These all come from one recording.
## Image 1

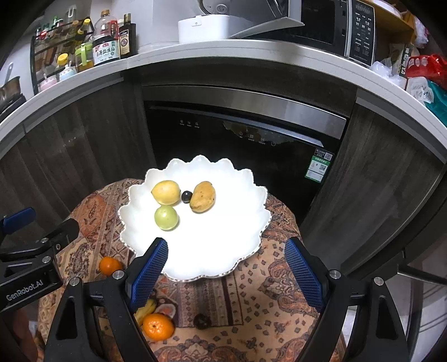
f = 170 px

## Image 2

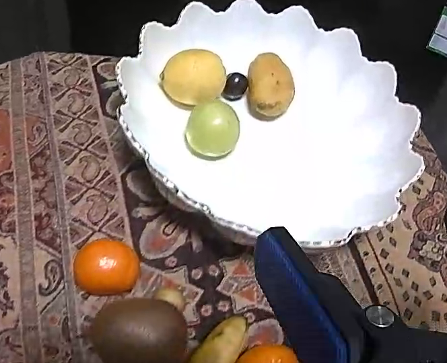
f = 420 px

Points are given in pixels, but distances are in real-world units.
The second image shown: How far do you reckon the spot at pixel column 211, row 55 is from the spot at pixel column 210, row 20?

2.6 in or so.

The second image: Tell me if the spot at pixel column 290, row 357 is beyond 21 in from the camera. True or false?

false

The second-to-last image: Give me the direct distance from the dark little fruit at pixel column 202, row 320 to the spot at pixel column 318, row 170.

I get 15.3 in.

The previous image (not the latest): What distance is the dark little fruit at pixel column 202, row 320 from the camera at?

The dark little fruit at pixel column 202, row 320 sits about 8.0 in away.

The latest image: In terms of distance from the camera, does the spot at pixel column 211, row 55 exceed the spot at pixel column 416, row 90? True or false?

false

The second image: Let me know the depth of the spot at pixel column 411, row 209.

Depth: 15.5 in.

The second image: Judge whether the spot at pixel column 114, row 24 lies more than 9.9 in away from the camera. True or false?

true

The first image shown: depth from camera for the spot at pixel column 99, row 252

The camera is 11.1 in from the spot at pixel column 99, row 252.

